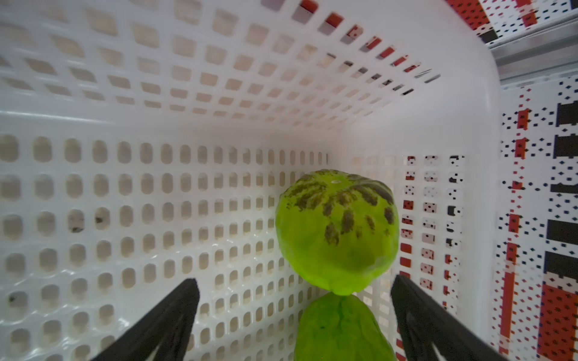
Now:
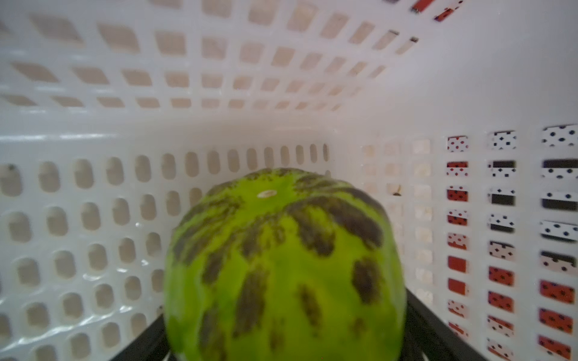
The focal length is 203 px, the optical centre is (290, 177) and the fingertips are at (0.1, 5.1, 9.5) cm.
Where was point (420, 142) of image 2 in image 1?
[388, 157]
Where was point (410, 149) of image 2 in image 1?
[383, 161]
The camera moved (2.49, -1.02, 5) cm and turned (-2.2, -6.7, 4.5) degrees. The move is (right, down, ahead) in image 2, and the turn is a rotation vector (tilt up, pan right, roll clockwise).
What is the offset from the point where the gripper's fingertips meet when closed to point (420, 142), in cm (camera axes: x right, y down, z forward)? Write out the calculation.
Match in image 1: (388, 157)
Lens distortion: small
Without the rotation = (388, 157) rotated by (2.2, 6.7, -4.5) degrees = (417, 138)
Parallax in y = 138 − 142 = -4 px, too small to triangulate
Depth by eye ≈ 10.1 cm
Right of the camera ≈ 6.4 cm
Down from the camera ≈ -1.6 cm
From the fingertips = (right, down, depth) − fingertips = (6.4, -1.6, 10.1) − (0.1, 5.1, 9.5) = (6.3, -6.7, 0.6) cm
Between the fingers? no
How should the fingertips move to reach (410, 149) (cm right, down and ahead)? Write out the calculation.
Match in image 1: (383, 161)
Lens distortion: small
Without the rotation = (383, 161) rotated by (2.2, 6.7, -4.5) degrees = (412, 143)
Parallax in y = 143 − 149 = -6 px, too small to triangulate
Depth by eye ≈ 10.5 cm
Right of the camera = (x − centre x) × depth ÷ focal length = (410 − 290) × 10.5 ÷ 203 = 6.2 cm
Down from the camera = (y − centre y) × depth ÷ focal length = (149 − 177) × 10.5 ÷ 203 = -1.4 cm
From the fingertips = (right, down, depth) − fingertips = (6.2, -1.4, 10.5) − (0.1, 5.1, 9.5) = (6.1, -6.5, 1.0) cm
Between the fingers? no
